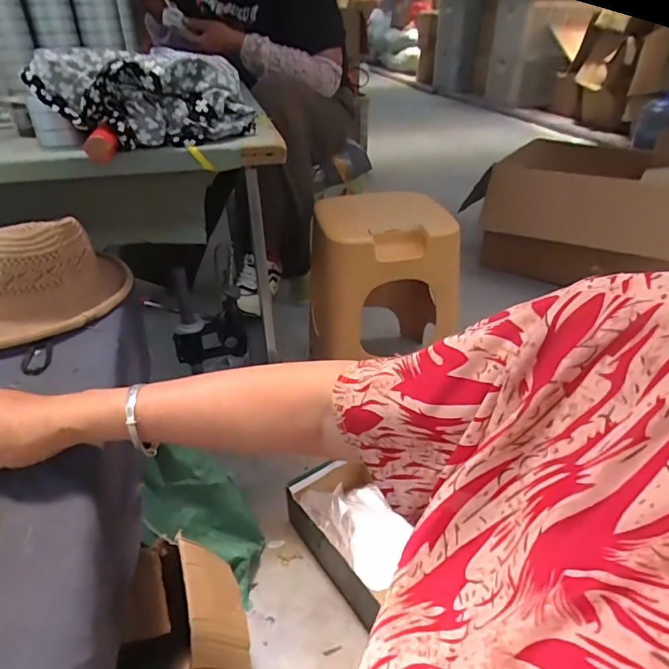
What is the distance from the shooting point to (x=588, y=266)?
149.6cm

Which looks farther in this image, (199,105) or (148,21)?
(148,21)

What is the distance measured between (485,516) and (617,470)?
0.068 metres

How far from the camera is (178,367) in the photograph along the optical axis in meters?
1.105

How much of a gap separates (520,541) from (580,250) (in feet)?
4.658

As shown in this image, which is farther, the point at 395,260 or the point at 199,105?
the point at 395,260

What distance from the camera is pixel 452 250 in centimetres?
97.3

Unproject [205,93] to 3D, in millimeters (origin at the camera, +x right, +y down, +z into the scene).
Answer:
(-157, -295, 592)

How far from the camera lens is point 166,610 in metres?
0.615

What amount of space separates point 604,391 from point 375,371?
15.7 centimetres

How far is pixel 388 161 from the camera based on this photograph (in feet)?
8.991

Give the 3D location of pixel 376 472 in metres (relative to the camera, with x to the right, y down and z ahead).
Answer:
(0.029, 0.097, 0.339)

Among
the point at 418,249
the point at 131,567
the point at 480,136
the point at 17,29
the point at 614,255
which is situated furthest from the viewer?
the point at 480,136

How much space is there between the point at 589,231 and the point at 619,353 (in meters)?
1.566

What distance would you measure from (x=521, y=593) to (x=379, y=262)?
0.811 m

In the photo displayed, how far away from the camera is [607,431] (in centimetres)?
18.1

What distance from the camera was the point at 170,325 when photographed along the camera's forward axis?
1098mm

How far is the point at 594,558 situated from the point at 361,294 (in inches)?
38.41

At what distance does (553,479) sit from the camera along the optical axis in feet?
0.648

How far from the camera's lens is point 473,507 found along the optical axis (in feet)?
0.737

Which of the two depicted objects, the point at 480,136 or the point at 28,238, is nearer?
the point at 28,238

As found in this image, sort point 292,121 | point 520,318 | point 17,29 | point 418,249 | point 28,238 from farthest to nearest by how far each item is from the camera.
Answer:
1. point 292,121
2. point 418,249
3. point 17,29
4. point 28,238
5. point 520,318

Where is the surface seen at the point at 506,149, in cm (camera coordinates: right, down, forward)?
(91.5, -98.2, 257.3)
